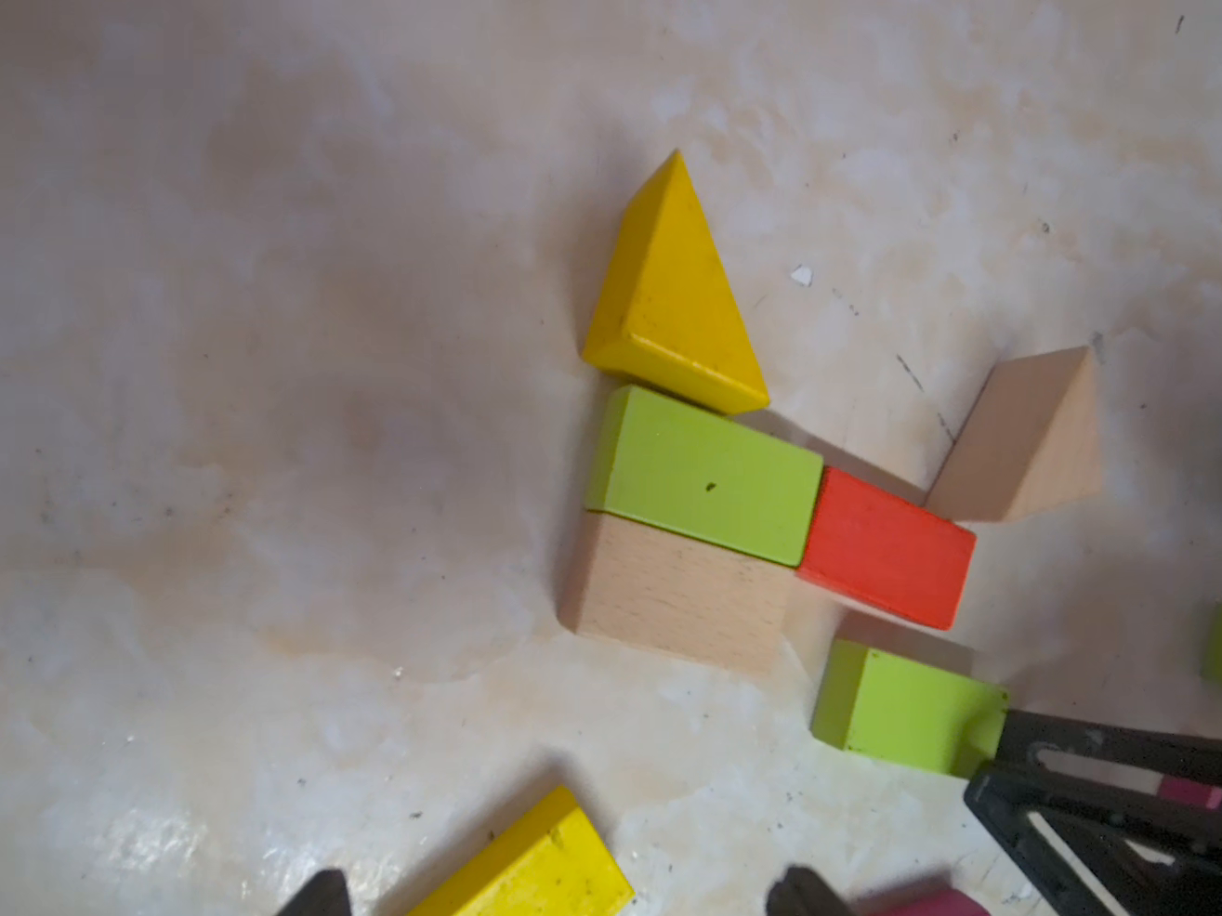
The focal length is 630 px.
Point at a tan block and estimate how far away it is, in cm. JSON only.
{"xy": [683, 597], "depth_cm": 16.2}
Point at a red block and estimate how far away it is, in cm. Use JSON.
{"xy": [887, 555], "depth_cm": 18.1}
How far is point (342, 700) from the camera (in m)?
0.152
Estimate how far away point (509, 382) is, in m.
0.159
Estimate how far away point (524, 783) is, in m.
0.168
